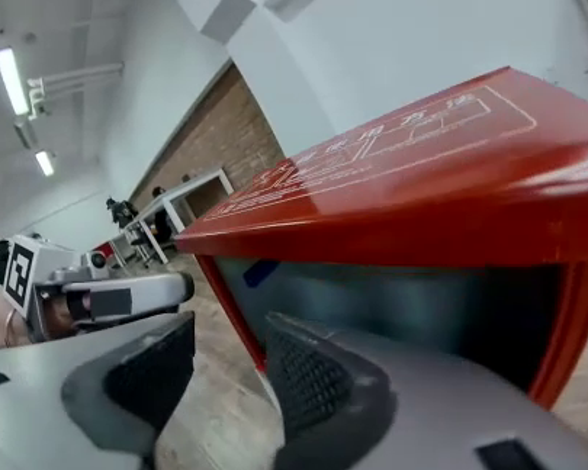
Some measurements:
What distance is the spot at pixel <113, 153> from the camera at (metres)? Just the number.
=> 3.279
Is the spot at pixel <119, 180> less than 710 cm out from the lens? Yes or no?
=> Yes.
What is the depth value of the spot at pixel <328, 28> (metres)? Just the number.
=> 1.031
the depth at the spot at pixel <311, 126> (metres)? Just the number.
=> 1.293
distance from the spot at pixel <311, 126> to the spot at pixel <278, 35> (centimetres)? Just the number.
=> 60.6
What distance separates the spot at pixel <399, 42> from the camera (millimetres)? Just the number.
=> 940
